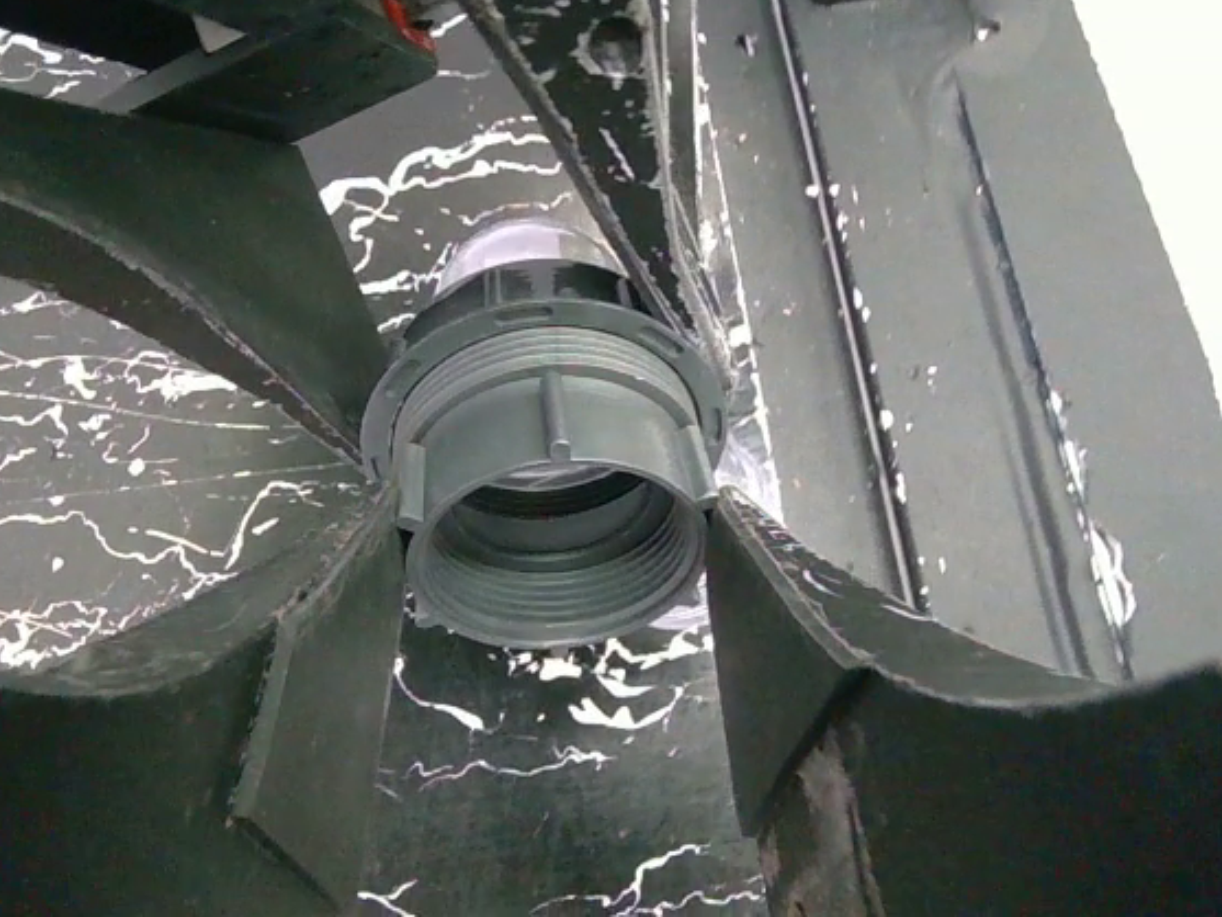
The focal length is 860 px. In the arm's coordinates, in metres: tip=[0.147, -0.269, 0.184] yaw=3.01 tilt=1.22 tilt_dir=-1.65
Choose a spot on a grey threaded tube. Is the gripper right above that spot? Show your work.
Grey threaded tube: at (553, 501)
Going straight down, the gripper lands at: (556, 509)
Offset right in the picture ≈ -0.003 m
Offset up in the picture ≈ 0.006 m
Picture right, in the arm's axes = (cos(yaw), sin(yaw)) = (cos(3.01), sin(3.01)) = (-0.991, 0.131)
Picture up, in the arm's axes = (-sin(yaw), cos(yaw)) = (-0.131, -0.991)
Move = offset right × picture right + offset up × picture up = -0.003 × (-0.991, 0.131) + 0.006 × (-0.131, -0.991) = (0.002, -0.006) m
Goal = tip + move = (0.147, -0.269) + (0.002, -0.006) = (0.149, -0.275) m
Length of the move = √(0.002² + (-0.006)²) = 0.006 m
Lined up (within 0.02 m)? 0.006 < 0.02, so yes
